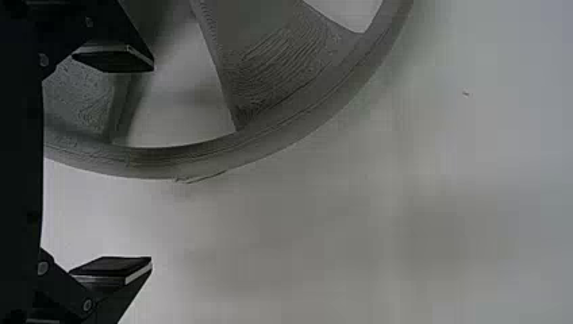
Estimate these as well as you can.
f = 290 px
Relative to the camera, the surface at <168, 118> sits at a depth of 19.2 cm.
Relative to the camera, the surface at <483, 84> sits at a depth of 18.9 cm.
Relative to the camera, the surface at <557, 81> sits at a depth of 18.8 cm.
